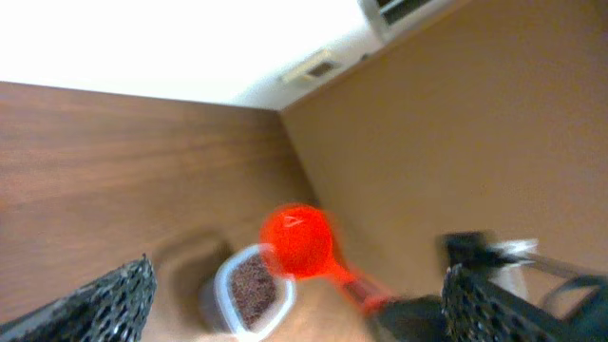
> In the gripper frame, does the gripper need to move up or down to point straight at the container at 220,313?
Down
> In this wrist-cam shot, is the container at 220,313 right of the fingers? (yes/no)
No
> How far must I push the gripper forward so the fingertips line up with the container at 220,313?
22.0 centimeters
